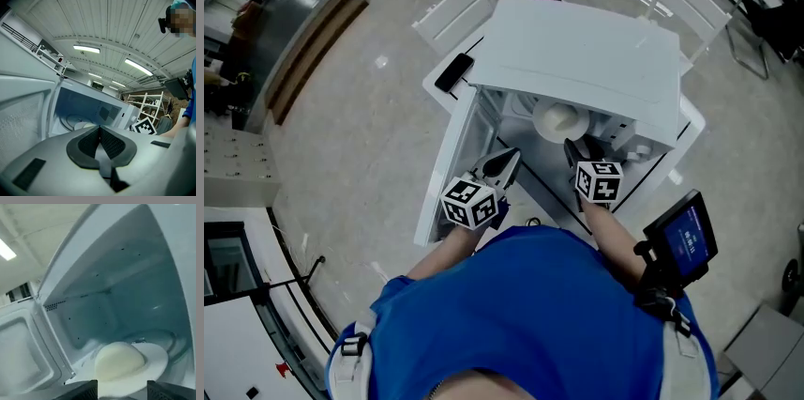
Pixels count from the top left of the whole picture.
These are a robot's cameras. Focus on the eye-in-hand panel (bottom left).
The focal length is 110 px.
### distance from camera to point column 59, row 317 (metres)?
0.28 m

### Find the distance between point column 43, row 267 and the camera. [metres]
3.44 m

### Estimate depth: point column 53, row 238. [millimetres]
2512 mm

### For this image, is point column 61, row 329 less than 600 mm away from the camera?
yes

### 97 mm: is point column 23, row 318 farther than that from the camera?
yes

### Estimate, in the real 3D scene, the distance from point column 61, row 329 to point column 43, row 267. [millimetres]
3761 mm

